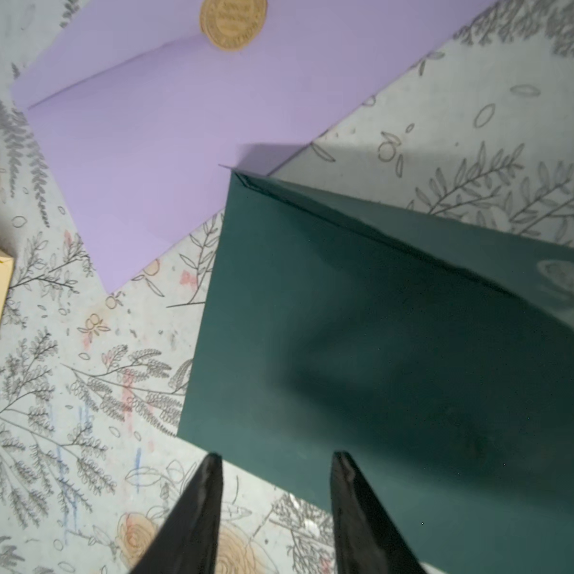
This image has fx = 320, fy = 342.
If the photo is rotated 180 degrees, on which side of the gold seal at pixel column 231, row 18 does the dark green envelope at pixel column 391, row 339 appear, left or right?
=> Left
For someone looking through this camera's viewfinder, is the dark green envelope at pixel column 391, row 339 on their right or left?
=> Right
